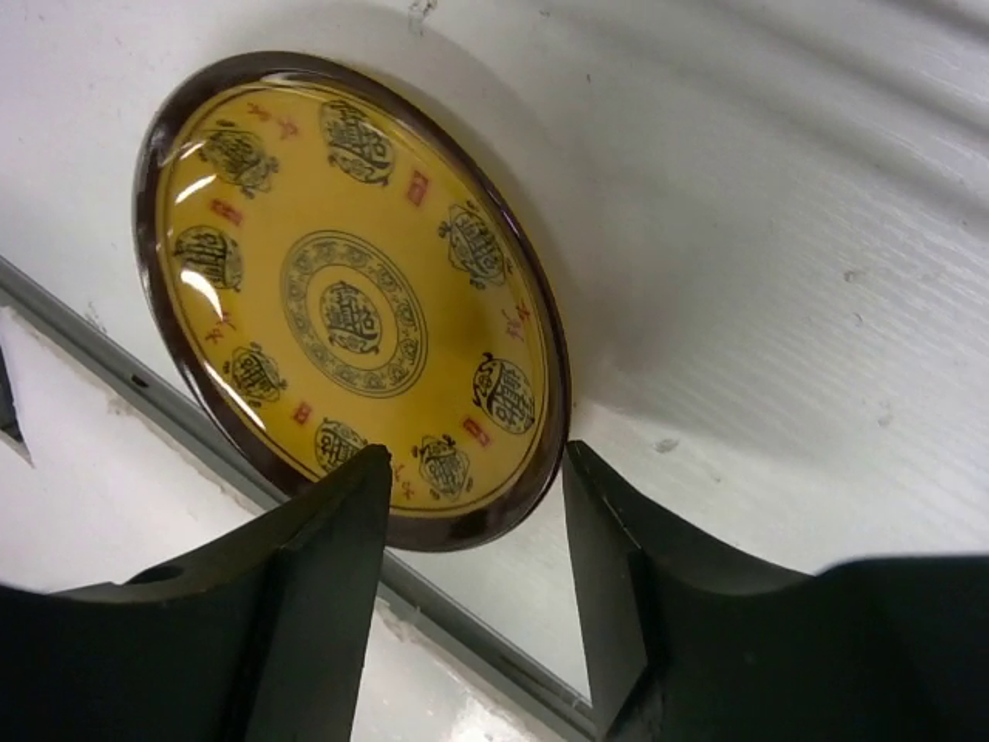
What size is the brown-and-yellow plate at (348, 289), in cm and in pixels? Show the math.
Actual size ~ 14.7 cm
Opposite edges: (196, 76), (510, 526)
Size in the image = sqrt((510 - 196)**2 + (526 - 76)**2) = 549 px
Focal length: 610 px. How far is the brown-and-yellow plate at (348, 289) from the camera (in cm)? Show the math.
Depth = focal length * actual size / size in the image = 610 * 14.7 / 549 = 16.3 cm
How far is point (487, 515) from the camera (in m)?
0.18
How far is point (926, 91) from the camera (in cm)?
10.1
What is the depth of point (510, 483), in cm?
17.5
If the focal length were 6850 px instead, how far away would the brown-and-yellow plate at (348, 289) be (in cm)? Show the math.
Depth = focal length * actual size / size in the image = 6850 * 14.7 / 549 = 183.4 cm
